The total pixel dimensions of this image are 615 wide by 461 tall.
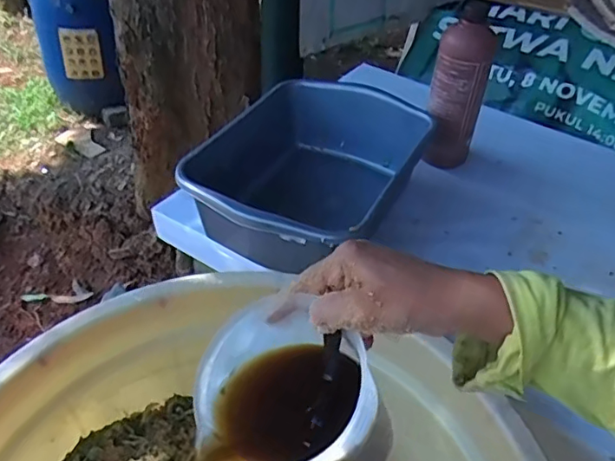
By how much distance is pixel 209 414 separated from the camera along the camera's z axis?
1.192 ft

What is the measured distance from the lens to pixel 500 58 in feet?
3.934

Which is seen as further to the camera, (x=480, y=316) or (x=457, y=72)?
(x=457, y=72)

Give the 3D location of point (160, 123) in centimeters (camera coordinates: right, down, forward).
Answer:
(-39.5, -28.9, 151.9)

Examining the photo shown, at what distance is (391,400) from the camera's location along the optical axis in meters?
0.639

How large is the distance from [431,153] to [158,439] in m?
0.556

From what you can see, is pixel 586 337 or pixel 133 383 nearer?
pixel 586 337

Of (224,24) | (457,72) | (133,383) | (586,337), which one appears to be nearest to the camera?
(586,337)

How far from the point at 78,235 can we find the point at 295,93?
124.5cm

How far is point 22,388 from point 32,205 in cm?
154.2

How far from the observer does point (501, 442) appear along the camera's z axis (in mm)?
504

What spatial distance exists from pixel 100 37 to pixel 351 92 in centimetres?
159.3

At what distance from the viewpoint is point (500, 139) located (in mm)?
930

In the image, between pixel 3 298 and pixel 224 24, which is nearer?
pixel 224 24

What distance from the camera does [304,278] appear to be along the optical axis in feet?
1.227

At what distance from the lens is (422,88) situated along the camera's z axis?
3.522 feet

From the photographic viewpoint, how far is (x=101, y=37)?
2091 millimetres

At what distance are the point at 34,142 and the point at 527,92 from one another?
181.4 centimetres

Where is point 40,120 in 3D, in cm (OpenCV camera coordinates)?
(-107.2, -44.0, 226.1)

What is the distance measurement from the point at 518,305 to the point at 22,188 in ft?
6.595

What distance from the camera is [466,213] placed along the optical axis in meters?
0.801

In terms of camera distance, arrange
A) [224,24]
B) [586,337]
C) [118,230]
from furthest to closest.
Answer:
[118,230] → [224,24] → [586,337]

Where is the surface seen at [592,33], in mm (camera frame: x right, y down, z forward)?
(574, -398, 1137)
